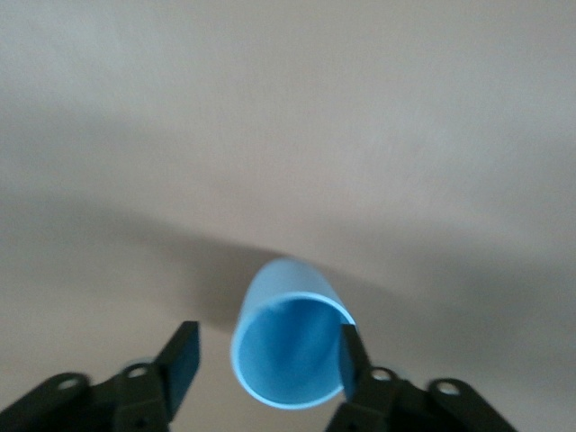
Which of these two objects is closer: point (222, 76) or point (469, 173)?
point (222, 76)

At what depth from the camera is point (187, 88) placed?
269mm

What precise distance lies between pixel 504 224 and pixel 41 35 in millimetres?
401

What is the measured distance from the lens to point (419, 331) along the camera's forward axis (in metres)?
0.323

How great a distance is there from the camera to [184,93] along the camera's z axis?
0.883ft

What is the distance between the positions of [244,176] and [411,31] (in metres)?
0.174

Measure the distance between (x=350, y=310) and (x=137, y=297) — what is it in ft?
0.618

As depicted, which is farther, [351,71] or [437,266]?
[437,266]

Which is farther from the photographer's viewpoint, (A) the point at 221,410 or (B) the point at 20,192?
(A) the point at 221,410

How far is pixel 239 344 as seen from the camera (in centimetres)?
20.7

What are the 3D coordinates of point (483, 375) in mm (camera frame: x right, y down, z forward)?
(188, 152, 338)

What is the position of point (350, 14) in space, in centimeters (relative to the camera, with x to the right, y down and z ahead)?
(4.6, -15.7, 26.5)

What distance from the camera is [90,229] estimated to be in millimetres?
286

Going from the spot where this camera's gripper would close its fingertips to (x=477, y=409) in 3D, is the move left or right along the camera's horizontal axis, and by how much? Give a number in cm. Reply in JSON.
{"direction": "right", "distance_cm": 6.3}

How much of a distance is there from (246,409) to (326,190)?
0.222 meters

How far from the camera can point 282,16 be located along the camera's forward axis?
0.263 metres

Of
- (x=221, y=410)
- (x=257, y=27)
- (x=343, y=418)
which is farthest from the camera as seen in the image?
(x=221, y=410)

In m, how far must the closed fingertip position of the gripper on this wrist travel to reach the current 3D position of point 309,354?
0.109

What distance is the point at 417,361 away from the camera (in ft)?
1.082

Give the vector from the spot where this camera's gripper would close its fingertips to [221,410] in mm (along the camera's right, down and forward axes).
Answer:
(-56, 120, 167)

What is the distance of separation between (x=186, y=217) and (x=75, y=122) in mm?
111

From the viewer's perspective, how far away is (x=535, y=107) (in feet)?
0.943

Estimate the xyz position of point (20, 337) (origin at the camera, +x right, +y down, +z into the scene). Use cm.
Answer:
(-23.6, 10.3, 30.2)

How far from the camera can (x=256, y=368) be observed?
0.234 m

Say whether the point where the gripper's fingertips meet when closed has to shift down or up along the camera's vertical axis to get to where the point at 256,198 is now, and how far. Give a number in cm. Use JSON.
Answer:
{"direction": "up", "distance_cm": 8.0}

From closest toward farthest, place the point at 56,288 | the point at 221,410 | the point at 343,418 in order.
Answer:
the point at 343,418
the point at 56,288
the point at 221,410

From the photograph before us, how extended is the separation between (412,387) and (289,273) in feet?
0.477
